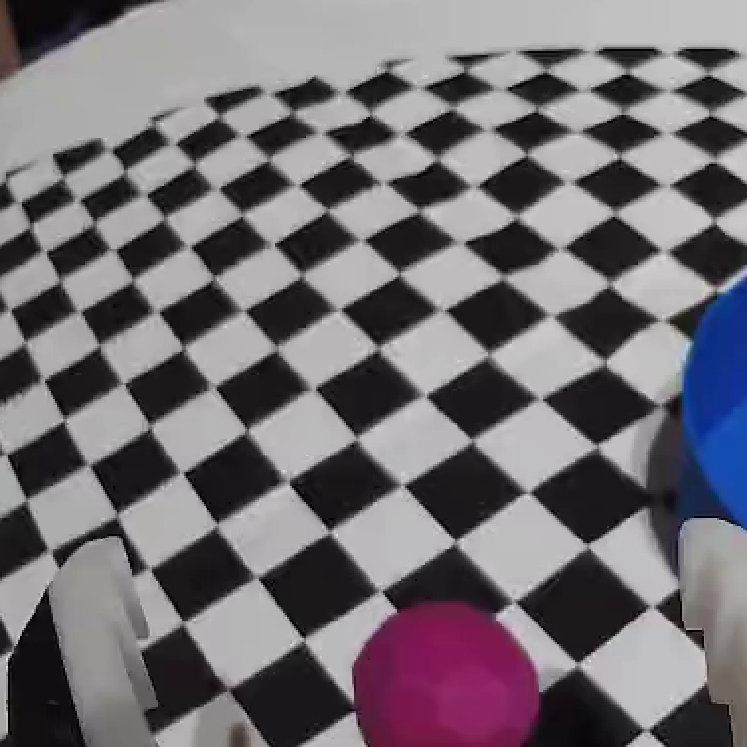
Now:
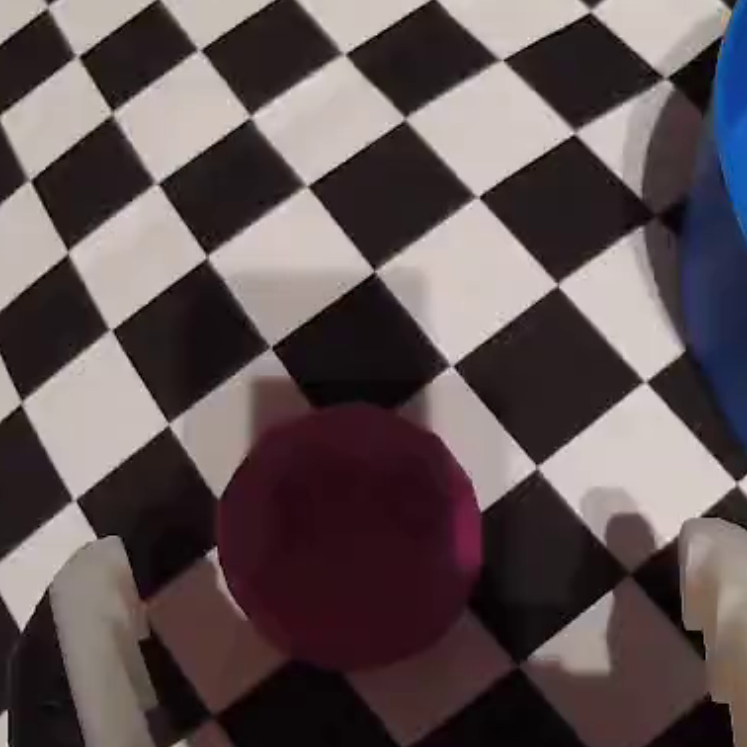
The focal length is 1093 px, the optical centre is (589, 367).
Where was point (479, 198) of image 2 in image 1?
[529, 493]
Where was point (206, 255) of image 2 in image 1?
[327, 531]
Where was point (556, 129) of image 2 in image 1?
[582, 444]
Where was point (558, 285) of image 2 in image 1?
[588, 547]
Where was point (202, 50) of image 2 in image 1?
[314, 389]
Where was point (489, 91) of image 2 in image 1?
[532, 421]
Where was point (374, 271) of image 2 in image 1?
[455, 542]
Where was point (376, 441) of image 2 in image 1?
[466, 619]
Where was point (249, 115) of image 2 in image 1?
[355, 437]
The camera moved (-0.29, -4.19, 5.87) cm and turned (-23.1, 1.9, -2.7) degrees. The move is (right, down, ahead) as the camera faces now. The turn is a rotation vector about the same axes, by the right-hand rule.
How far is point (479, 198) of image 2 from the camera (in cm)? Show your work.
Match in image 1: (529, 493)
Lens distortion: small
Corrected for the turn = (529, 493) rotated by (23.1, -1.9, 2.7) degrees = (494, 39)
Parallax in y = 39 - 198 = -159 px
Pixels from centre = 39 - 367 = -328 px
Depth = (focal length · move down - pixels from centre · move ahead) / parallax = (1093 · (-4.19) - (-328) · 5.87) / (-159) = (-4579.67 - (-1925.36)) / (-159) = -2654.31 / (-159) = 16.7 cm
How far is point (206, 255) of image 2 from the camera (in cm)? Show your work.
Match in image 1: (327, 531)
Lens distortion: too large to triangulate
Depth by eye ≈ 16.6 cm
